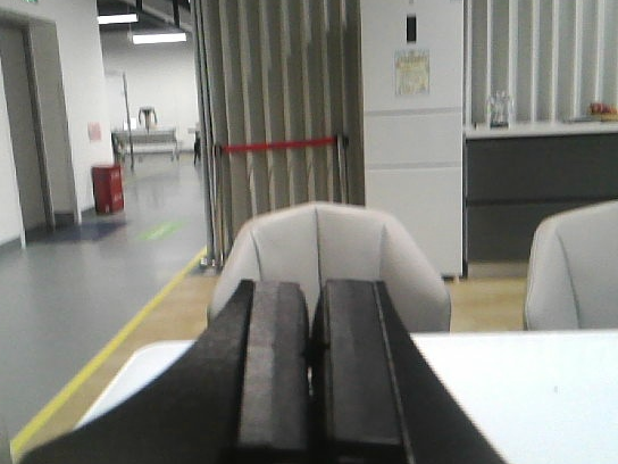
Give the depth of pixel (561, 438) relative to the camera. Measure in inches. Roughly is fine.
26 inches
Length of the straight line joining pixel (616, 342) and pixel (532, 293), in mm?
179 millimeters
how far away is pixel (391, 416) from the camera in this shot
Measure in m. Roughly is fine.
0.08 meters
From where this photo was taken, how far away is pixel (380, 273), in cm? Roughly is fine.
119 centimeters
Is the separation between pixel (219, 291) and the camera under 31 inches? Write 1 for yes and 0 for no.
0
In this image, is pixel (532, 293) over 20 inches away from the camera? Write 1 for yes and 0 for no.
1
